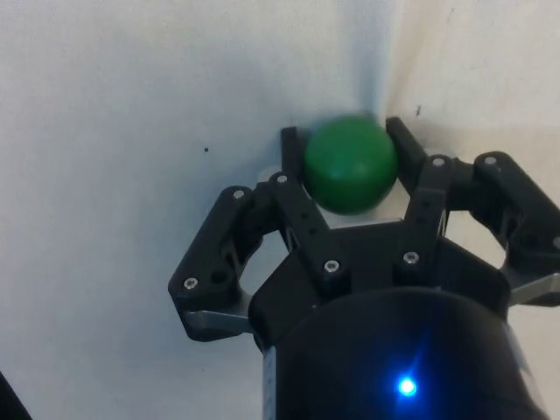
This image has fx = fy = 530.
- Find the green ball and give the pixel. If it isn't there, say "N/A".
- (350,164)
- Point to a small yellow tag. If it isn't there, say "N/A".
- N/A
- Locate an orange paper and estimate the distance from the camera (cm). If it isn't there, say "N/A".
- N/A
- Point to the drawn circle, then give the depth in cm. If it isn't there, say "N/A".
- N/A
